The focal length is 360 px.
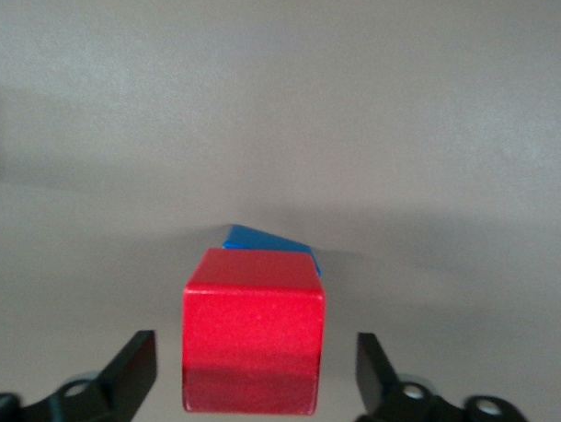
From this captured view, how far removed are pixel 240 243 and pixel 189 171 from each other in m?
0.05

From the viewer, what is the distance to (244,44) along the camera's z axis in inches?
7.86

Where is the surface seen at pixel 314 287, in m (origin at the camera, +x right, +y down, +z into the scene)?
(0.013, 0.028, 0.130)

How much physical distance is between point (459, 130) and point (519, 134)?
37mm

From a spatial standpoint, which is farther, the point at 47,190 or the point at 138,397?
the point at 47,190

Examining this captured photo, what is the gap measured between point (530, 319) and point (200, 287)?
0.22 m

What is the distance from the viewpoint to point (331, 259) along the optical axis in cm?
21.9

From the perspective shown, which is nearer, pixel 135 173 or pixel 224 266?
pixel 224 266

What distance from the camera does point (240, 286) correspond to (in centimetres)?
12.6

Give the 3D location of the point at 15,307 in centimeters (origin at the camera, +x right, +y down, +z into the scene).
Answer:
(-16.5, 6.0, 22.0)

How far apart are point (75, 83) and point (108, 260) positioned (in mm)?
104

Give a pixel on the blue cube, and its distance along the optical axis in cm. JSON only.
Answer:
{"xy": [268, 240], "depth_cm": 21.2}

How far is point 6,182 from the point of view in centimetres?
20.9

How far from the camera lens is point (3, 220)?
212 mm

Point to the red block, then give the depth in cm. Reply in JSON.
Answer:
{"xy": [254, 327], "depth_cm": 12.6}

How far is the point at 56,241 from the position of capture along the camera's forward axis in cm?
21.5

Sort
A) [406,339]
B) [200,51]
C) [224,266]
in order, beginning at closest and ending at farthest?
1. [224,266]
2. [200,51]
3. [406,339]

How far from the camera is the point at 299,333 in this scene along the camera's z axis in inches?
4.98

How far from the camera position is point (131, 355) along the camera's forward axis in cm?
12.8
